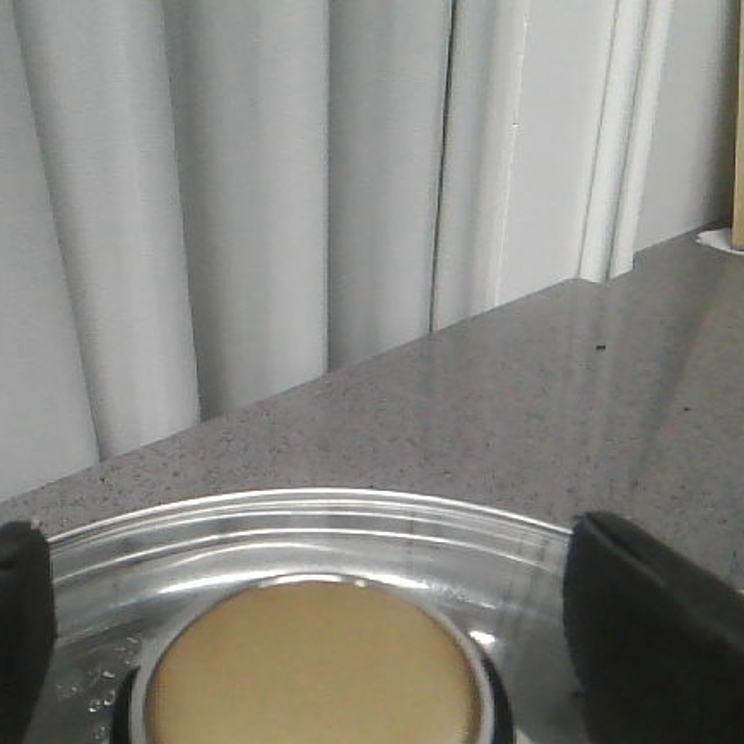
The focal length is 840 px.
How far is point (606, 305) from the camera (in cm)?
72.6
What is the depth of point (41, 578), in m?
0.112
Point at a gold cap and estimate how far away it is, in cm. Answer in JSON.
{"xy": [310, 700], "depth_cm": 9.0}
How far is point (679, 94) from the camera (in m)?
0.808
